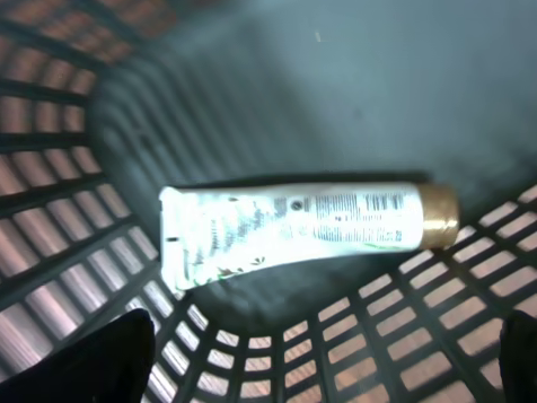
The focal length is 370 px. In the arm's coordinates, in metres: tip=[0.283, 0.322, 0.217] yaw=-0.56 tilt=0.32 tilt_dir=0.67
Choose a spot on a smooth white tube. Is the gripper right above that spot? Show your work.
Smooth white tube: at (299, 227)
Where the gripper would land: (295, 214)
Offset right in the image: about 0.002 m
Offset up in the image: about -0.009 m
Image right, in the arm's axes = (cos(yaw), sin(yaw)) = (cos(-0.56), sin(-0.56)) = (0.847, -0.531)
Image up, in the arm's axes = (-sin(yaw), cos(yaw)) = (0.531, 0.847)
Move = offset right * image right + offset up * image up = 0.002 * (0.847, -0.531) + (-0.009) * (0.531, 0.847) = (-0.003, -0.009) m
Goal = tip + move = (0.283, 0.322) + (-0.003, -0.009) = (0.280, 0.313) m
Length of the move = sqrt((-0.003)^2 + (-0.009)^2) = 0.009 m
Lined up (within 0.02 m)? 0.009 < 0.02, so yes
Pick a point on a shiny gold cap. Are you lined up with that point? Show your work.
Shiny gold cap: at (439, 215)
Where the gripper would land: (295, 214)
Offset right in the image: about 0.097 m
Offset up in the image: about 0.001 m
Image right, in the arm's axes = (cos(yaw), sin(yaw)) = (cos(-0.56), sin(-0.56)) = (0.847, -0.531)
Image up, in the arm's axes = (-sin(yaw), cos(yaw)) = (0.531, 0.847)
Move = offset right * image right + offset up * image up = 0.097 * (0.847, -0.531) + 0.001 * (0.531, 0.847) = (0.083, -0.051) m
Goal = tip + move = (0.283, 0.322) + (0.083, -0.051) = (0.366, 0.271) m
Length of the move = sqrt(0.083^2 + (-0.051)^2) = 0.097 m
Lined up (within 0.02 m)? 0.097 >= 0.02, so no
